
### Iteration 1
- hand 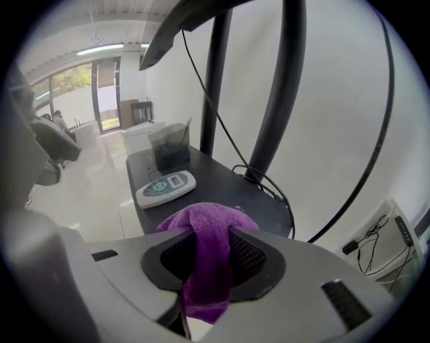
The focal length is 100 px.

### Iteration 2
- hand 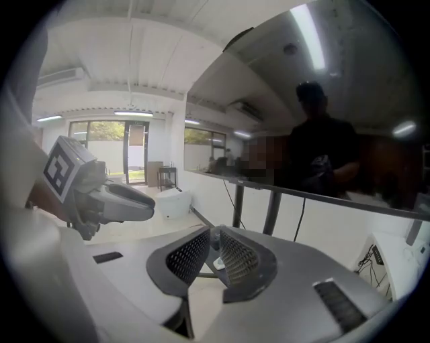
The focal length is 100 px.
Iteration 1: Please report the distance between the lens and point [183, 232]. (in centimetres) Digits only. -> 7.8
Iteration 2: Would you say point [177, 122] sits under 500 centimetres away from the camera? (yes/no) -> yes
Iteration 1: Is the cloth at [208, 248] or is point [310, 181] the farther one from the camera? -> point [310, 181]
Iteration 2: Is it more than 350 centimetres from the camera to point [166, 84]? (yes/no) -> no
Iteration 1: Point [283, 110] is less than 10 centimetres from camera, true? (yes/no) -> no
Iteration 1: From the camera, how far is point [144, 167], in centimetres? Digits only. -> 25.1
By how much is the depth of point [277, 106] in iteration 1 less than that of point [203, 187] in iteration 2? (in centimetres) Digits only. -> 161.8
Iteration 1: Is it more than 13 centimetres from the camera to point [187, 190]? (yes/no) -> yes
